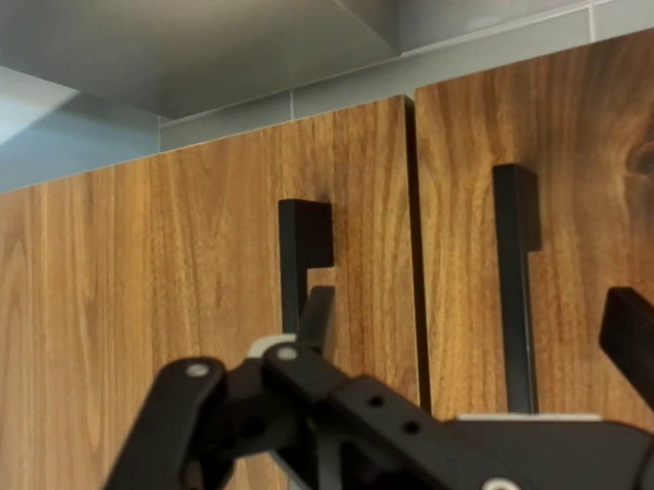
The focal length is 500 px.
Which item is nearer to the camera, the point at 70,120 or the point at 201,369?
the point at 201,369

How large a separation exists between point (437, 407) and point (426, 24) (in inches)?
21.50

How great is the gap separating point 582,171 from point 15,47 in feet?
1.855

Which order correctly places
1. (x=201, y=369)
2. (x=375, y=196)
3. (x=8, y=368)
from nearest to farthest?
1. (x=201, y=369)
2. (x=375, y=196)
3. (x=8, y=368)

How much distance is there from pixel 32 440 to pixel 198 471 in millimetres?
425

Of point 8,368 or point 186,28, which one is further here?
point 186,28

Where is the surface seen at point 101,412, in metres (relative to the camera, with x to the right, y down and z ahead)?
(-0.164, 0.123, 0.383)

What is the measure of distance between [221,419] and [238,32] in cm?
50.9

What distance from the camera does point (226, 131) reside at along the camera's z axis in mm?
820

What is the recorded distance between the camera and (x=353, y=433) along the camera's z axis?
0.086 metres

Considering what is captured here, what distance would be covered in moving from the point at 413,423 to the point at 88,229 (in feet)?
1.220

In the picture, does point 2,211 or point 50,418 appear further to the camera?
point 2,211

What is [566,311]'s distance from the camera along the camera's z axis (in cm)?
20.6

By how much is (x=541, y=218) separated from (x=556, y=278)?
0.090ft

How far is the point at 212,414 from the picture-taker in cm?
10.0

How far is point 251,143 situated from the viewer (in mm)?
312

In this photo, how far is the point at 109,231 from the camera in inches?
15.15

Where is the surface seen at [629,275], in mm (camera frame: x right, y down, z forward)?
(123, 13, 193)

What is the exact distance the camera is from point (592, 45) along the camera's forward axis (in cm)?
20.4

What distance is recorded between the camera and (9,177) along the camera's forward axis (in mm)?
701

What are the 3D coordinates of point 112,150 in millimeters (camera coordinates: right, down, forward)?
(-339, -151, 833)

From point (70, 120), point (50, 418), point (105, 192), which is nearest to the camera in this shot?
point (105, 192)

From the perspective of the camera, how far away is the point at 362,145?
26.7cm
